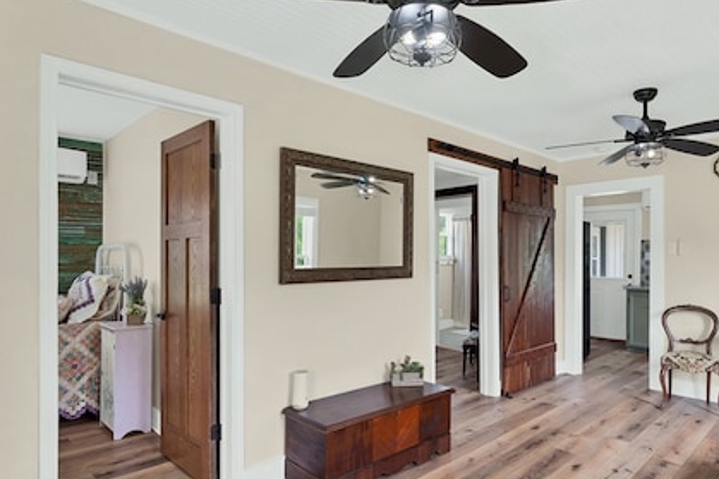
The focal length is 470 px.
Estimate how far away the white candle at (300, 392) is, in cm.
288.3
